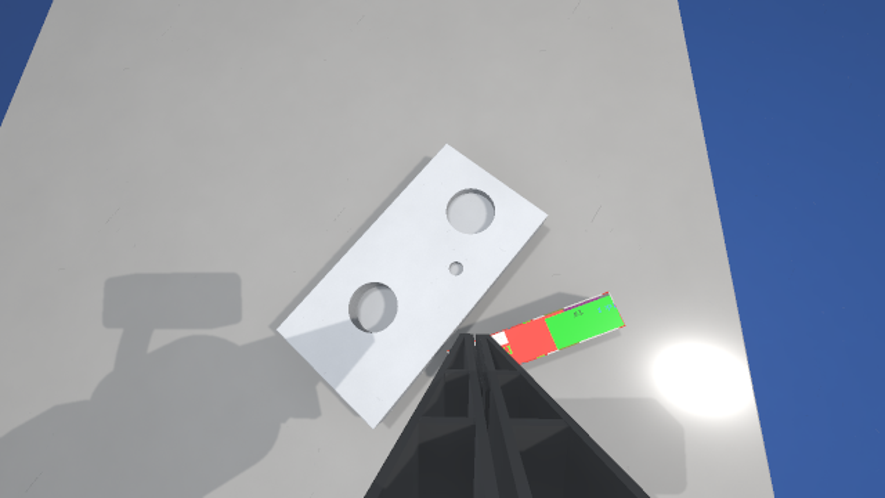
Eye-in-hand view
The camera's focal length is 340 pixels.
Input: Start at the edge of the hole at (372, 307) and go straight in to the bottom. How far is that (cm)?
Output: 1.7 cm
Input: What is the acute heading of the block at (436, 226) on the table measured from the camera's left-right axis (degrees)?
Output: 50 degrees
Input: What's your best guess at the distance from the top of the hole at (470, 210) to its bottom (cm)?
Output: 0.8 cm
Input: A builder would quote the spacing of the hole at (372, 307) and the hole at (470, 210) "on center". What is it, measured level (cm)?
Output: 8.9 cm
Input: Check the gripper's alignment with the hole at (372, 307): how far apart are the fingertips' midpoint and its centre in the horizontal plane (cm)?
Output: 6.7 cm
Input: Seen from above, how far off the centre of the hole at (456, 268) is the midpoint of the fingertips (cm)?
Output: 4.9 cm
